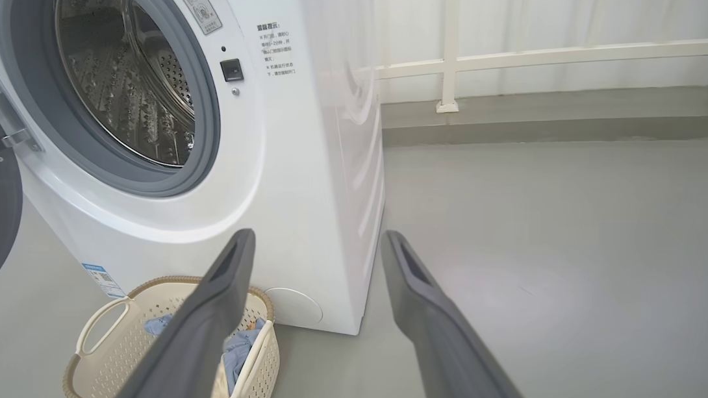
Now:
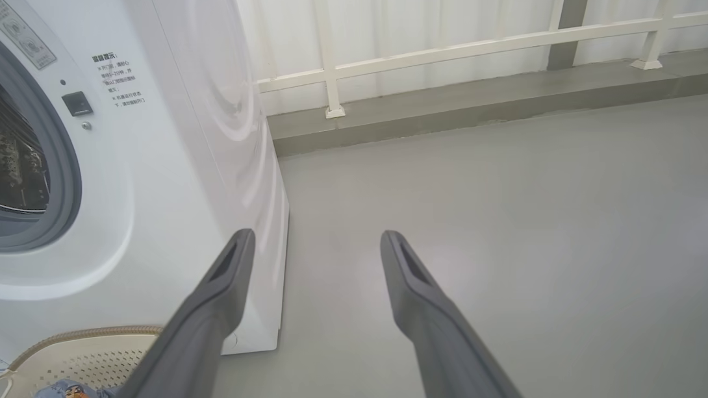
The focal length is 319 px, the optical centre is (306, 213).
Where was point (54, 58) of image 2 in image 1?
[220, 25]
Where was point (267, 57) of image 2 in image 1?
[384, 44]
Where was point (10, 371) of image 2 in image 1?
[128, 298]
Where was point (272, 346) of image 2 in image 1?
[354, 331]
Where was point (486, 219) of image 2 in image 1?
[617, 249]
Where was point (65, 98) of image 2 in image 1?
[223, 64]
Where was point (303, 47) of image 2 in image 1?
[424, 35]
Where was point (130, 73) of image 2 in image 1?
[288, 44]
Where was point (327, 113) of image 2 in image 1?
[438, 107]
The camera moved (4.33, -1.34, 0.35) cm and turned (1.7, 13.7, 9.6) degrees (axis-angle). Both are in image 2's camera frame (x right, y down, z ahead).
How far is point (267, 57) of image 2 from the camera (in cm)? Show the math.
Same point in image 1: (384, 44)
Lens distortion: small
Corrected for the turn = (384, 44) rotated by (-1.7, -13.7, -9.6) degrees = (279, 55)
Disparity in x = 279 - 267 = 12 px
Pixels from centre = 279 - 306 = -27 px
Depth = (focal length × move right - pixels from centre × move ahead) / disparity = (319 × 4.33 - (-27) × 0.35) / 12 = (1381.27 - (-9.45)) / 12 = 1390.72 / 12 = 115.9 cm
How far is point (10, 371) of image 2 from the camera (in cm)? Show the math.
Same point in image 1: (128, 298)
Lens distortion: too large to triangulate
Depth ≈ 46.3 cm
